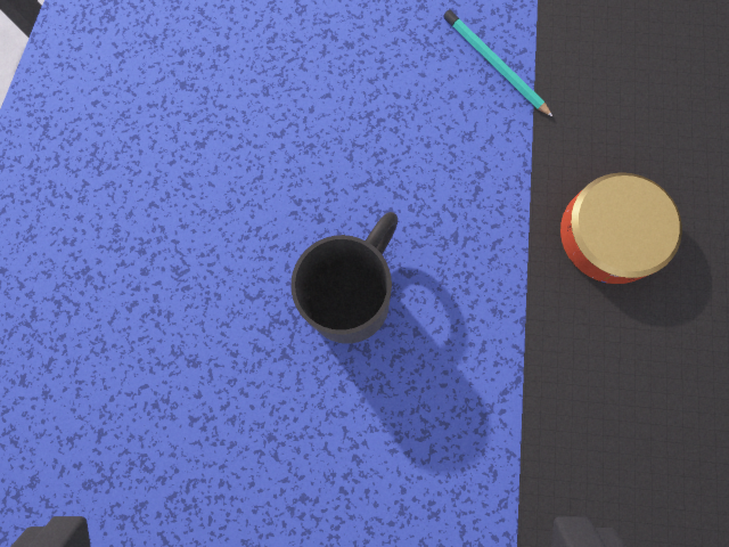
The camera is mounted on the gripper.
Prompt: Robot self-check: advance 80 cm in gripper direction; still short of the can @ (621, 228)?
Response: No.

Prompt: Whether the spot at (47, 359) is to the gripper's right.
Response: No.

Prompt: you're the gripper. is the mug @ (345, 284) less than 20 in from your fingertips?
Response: Yes.

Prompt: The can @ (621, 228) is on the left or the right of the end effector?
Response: Right.

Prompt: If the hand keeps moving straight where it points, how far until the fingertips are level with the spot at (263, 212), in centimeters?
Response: 38 cm.

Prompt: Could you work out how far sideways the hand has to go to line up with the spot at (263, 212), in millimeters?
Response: Left: 81 mm.

